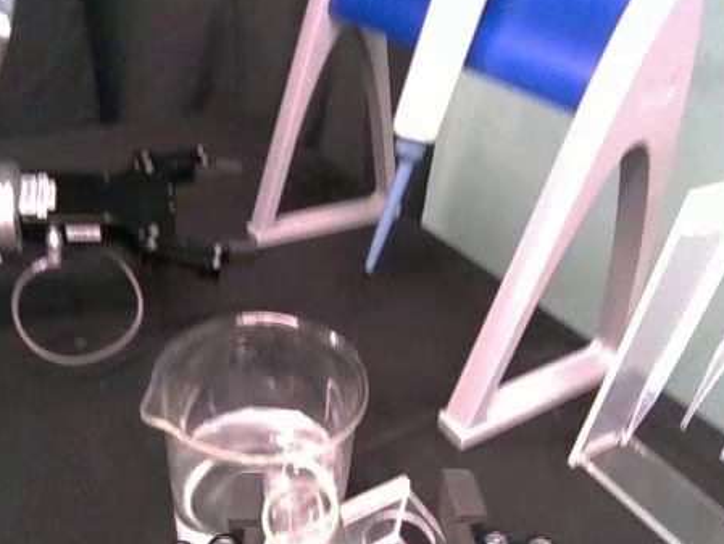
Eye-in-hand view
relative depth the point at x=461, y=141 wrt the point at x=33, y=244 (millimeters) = 591
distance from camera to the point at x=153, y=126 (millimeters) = 817
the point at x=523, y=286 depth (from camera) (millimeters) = 368
